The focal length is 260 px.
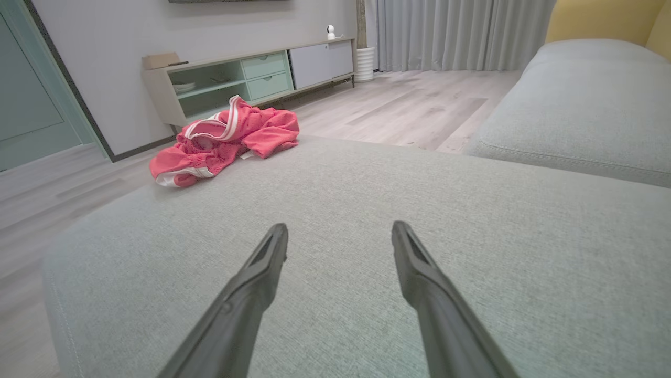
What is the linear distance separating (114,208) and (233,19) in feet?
7.80

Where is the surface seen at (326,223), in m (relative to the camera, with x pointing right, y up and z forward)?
(-0.009, -0.014, 0.259)

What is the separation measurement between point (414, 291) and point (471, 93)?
8.497 feet

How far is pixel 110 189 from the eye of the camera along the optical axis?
4.558 feet

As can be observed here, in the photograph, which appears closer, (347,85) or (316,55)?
(316,55)

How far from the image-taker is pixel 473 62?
308.0cm

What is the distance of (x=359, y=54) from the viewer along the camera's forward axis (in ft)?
9.81

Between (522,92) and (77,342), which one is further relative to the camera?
(522,92)

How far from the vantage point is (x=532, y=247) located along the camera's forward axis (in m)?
0.20

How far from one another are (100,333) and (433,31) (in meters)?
4.05

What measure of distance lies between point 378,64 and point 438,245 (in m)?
4.26

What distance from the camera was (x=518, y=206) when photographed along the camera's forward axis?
0.24 meters

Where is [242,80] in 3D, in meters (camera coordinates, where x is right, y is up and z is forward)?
(-0.710, 0.989, 1.961)

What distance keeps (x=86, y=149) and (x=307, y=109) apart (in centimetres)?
201.4

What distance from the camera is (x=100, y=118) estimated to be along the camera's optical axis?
1662 mm

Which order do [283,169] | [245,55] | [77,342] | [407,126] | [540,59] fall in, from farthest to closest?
[245,55] → [407,126] → [540,59] → [283,169] → [77,342]

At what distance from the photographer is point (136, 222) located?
0.34 m

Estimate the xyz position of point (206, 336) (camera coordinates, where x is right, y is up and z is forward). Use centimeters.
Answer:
(-3.1, -3.0, 6.0)

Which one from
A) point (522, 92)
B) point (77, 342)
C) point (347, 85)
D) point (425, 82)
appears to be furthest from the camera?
point (347, 85)

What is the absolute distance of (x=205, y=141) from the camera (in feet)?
1.49

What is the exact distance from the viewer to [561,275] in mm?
172

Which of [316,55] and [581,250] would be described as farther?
[316,55]

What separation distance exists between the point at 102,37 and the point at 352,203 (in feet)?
7.30
